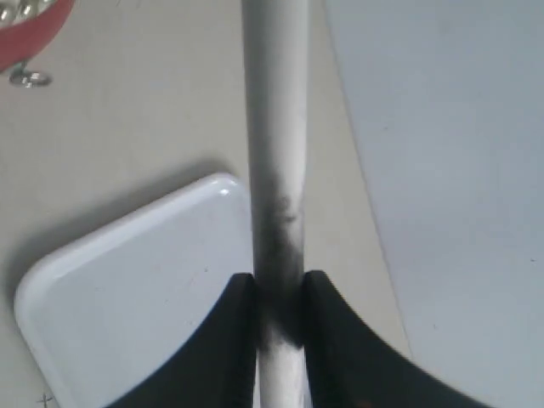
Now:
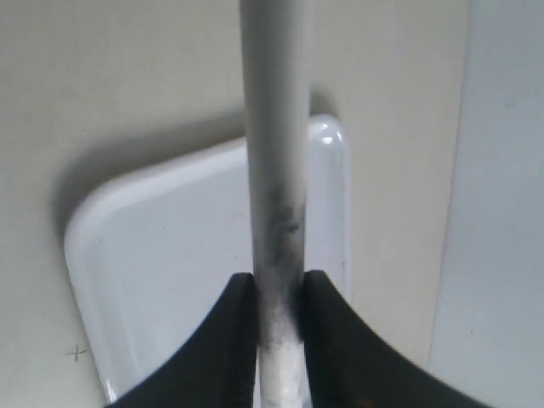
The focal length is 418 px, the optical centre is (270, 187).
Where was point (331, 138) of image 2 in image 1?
[226, 190]
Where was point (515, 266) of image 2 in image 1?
[438, 256]
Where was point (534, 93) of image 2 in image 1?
[393, 113]
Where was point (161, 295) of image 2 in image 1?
[106, 341]
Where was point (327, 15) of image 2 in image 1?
[199, 102]
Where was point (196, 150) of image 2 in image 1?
[111, 222]
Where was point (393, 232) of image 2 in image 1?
[322, 254]
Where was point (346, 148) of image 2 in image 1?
[248, 193]
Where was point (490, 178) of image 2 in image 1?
[392, 189]
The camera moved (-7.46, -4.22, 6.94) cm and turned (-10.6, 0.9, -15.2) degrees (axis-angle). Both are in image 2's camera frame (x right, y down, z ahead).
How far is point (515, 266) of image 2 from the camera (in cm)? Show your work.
Same point in image 1: (438, 256)
Lens distortion: small
With the camera's turn undone = (438, 256) rotated by (10.6, -0.9, 15.2) degrees = (414, 218)
Shift in x = 414 - 515 = -101 px
Pixels from centre = 414 - 270 = 144 px
Depth = (focal length × move right - pixels from centre × move ahead) / shift = (418 × (-7.46) - 144 × 6.94) / (-101) = (-3118.28 - 999.36) / (-101) = -4117.64 / (-101) = 40.8 cm
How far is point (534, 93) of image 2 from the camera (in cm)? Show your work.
Same point in image 1: (393, 113)
Lens distortion: small
With the camera's turn undone = (393, 113) rotated by (10.6, -0.9, 15.2) degrees = (417, 67)
Shift in x = 417 - 534 = -117 px
Pixels from centre = 417 - 270 = 147 px
Depth = (focal length × move right - pixels from centre × move ahead) / shift = (418 × (-7.46) - 147 × 6.94) / (-117) = (-3118.28 - 1020.18) / (-117) = -4138.46 / (-117) = 35.4 cm
